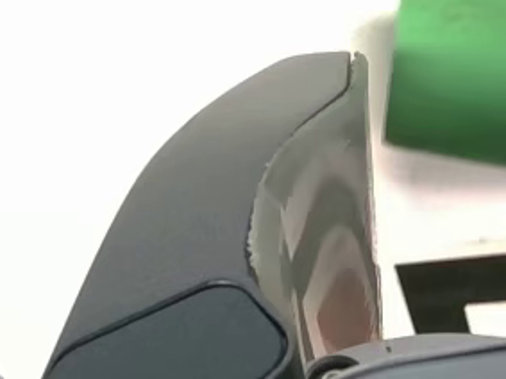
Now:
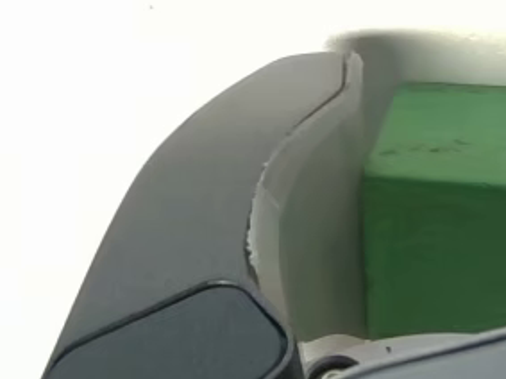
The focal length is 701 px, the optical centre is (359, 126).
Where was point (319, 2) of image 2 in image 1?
out of view
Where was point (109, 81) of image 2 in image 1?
out of view
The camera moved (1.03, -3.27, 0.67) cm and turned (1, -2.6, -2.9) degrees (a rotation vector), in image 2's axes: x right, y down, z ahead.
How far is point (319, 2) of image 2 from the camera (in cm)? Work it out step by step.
Same point in image 1: out of view, so can't triangulate
Estimated depth ≈ 15.0 cm
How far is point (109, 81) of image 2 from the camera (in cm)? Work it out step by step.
Same point in image 1: out of view, so can't triangulate
Estimated depth ≈ 17.4 cm
